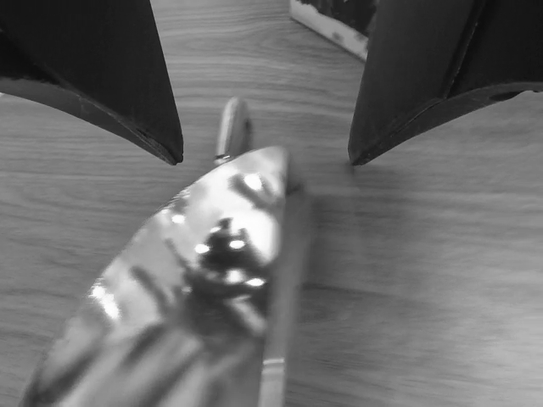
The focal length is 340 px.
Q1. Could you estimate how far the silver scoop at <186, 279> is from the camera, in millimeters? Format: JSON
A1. {"estimate_mm": 113}

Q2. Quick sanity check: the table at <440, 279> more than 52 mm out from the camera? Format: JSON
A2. {"estimate": true}

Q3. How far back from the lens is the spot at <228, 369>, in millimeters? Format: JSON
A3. {"estimate_mm": 99}

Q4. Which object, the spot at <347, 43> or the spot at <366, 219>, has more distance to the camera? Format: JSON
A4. {"estimate": "spot at <347, 43>"}

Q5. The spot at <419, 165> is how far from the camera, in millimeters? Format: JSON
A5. {"estimate_mm": 151}

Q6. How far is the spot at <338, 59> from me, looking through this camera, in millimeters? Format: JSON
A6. {"estimate_mm": 217}

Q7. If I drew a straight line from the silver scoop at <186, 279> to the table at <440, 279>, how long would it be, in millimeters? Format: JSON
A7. {"estimate_mm": 88}

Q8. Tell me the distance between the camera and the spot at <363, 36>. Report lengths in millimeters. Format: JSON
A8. {"estimate_mm": 203}

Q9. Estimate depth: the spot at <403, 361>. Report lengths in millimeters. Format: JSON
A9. {"estimate_mm": 101}

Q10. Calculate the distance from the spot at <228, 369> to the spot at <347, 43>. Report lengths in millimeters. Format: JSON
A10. {"estimate_mm": 206}

